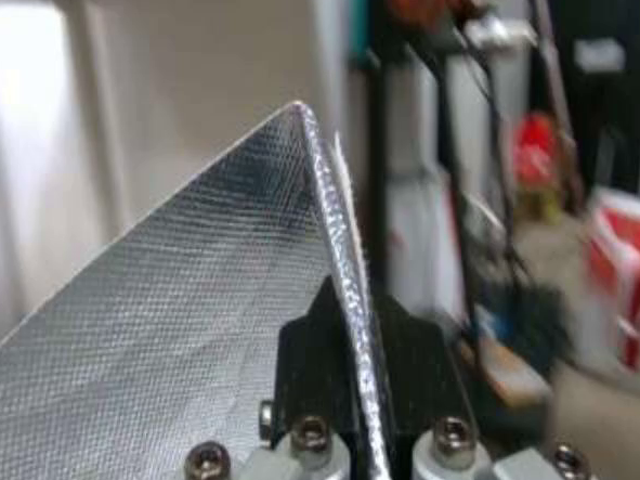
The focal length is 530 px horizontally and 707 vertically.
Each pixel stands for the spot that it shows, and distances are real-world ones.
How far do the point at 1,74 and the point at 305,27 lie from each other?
32.94 inches

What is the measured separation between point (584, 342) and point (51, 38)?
1330 millimetres

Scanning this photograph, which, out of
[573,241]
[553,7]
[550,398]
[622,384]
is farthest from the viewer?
[553,7]

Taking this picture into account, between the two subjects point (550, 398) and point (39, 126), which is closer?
point (550, 398)

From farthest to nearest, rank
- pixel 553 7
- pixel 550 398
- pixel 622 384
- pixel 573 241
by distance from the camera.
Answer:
pixel 553 7, pixel 573 241, pixel 622 384, pixel 550 398

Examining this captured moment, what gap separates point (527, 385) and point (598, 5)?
1955mm

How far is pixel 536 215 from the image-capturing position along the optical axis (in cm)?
239.7

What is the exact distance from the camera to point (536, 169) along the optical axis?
2.375 meters

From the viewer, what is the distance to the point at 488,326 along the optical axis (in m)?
1.254

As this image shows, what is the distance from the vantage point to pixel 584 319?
1.238m

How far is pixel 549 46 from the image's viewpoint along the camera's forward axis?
2.564m

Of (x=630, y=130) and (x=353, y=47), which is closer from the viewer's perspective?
(x=353, y=47)

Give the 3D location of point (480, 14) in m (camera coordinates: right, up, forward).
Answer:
(0.307, 0.322, 1.041)

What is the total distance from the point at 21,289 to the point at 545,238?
6.127ft

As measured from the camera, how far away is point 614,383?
1196 mm

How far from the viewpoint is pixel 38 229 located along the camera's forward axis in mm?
1339

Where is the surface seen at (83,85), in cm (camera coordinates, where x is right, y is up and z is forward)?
(-45.4, 22.2, 101.8)

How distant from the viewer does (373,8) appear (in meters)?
0.990

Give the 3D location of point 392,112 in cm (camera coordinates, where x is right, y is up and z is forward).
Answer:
(14.2, 18.5, 105.3)

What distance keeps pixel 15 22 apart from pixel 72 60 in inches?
13.79

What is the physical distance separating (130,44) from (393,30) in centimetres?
53.0

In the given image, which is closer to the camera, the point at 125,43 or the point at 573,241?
the point at 125,43

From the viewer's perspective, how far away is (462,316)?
114.0cm
